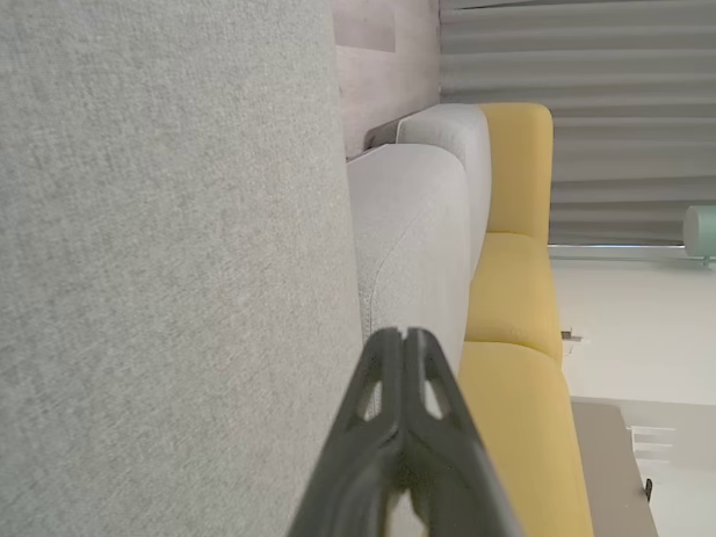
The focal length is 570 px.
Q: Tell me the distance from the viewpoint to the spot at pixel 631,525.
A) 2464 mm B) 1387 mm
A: B
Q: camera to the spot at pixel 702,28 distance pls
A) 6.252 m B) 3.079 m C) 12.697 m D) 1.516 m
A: B
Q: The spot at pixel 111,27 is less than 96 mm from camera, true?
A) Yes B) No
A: B
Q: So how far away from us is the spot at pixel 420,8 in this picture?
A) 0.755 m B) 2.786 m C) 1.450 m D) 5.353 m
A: B
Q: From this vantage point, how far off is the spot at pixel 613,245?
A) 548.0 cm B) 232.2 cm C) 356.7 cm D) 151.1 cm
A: C
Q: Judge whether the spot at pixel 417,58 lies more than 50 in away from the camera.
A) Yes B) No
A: A
